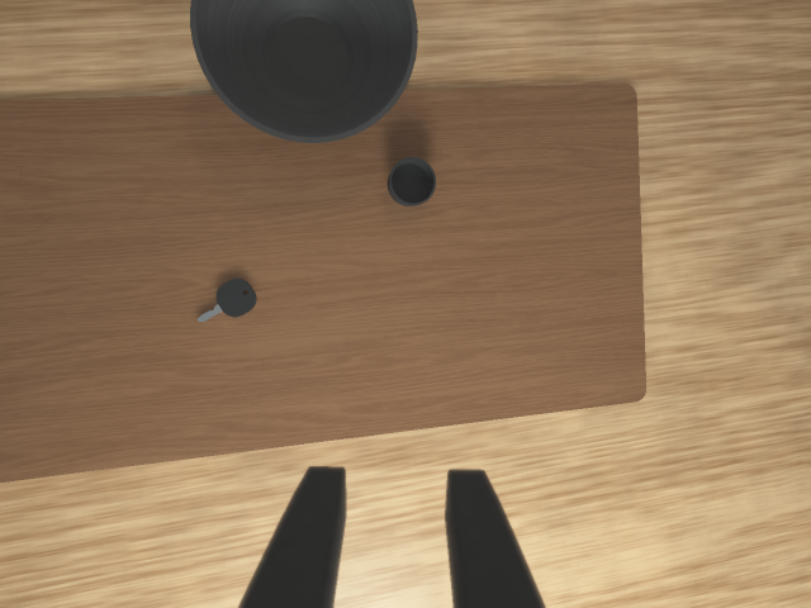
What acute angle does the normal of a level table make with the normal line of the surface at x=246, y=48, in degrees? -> 44
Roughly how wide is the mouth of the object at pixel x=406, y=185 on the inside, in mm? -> 32
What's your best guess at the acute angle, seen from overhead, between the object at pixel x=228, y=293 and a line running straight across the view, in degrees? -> 31
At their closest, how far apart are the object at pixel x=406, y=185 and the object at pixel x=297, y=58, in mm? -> 40
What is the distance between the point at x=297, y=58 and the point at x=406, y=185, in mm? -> 121
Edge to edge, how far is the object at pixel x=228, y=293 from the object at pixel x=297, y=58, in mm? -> 110
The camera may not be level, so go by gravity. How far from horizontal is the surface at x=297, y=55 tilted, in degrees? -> 0
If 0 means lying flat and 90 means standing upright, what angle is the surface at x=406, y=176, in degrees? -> 0
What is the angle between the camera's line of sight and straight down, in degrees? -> 11
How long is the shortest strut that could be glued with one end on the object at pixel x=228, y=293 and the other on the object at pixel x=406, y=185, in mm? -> 127
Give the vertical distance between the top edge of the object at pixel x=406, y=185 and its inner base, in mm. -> 14
